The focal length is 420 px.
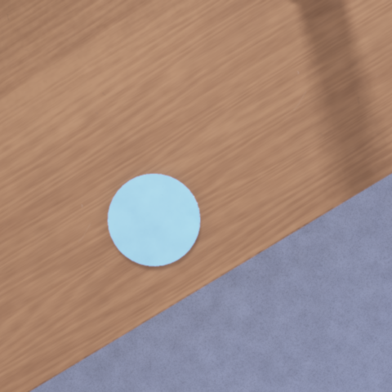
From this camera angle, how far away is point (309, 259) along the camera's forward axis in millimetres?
1282

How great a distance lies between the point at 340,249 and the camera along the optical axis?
50.27 inches

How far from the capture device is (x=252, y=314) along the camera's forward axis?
129.4 cm

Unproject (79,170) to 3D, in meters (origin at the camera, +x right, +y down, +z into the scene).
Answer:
(-0.122, -0.026, 0.438)

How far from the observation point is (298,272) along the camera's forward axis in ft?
4.213

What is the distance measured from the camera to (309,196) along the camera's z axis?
0.430 metres

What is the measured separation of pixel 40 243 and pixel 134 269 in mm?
103

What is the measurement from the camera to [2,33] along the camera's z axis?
437 mm

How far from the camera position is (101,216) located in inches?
17.28

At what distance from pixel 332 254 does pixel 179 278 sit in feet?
3.126

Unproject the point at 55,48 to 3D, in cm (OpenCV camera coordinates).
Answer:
(-14.6, -15.4, 43.5)

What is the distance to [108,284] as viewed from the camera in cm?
44.1

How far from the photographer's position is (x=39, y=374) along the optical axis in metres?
0.447

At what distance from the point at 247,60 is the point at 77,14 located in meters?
0.182

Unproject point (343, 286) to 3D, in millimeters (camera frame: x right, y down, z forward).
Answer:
(456, 279, 1280)

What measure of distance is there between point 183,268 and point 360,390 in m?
1.133
